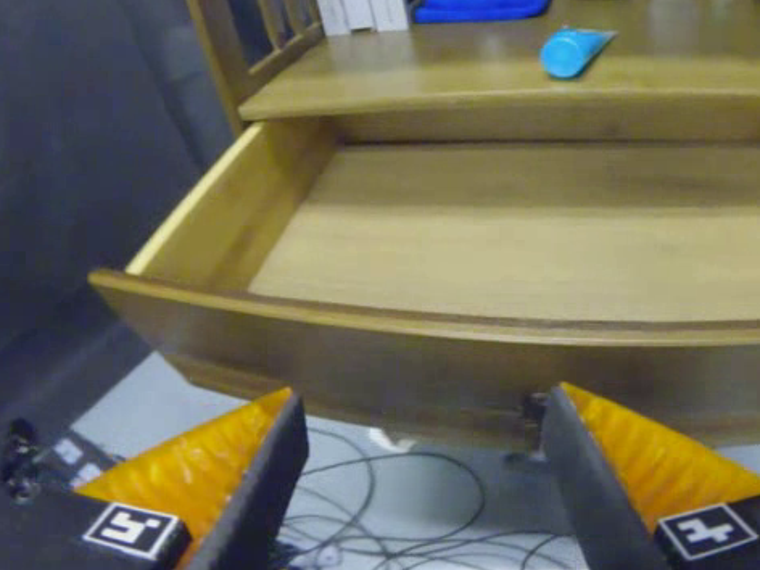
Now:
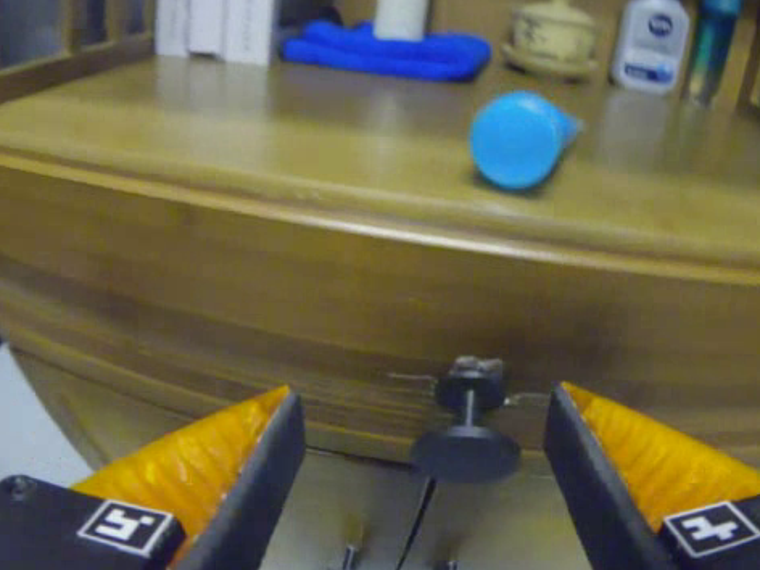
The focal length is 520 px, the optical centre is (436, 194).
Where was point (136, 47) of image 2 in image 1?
[313, 34]
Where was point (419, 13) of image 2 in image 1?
out of view
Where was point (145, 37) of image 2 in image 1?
[316, 26]
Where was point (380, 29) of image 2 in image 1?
out of view
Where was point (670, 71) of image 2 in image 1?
out of view
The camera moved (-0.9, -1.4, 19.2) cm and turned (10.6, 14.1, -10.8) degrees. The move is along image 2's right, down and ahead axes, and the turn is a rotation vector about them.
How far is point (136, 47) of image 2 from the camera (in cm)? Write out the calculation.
Same point in image 1: (313, 34)
Lens distortion: too large to triangulate
Estimated depth ≈ 31.7 cm
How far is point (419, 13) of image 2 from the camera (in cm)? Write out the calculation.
Same point in image 1: out of view, so can't triangulate
Estimated depth ≈ 42.2 cm
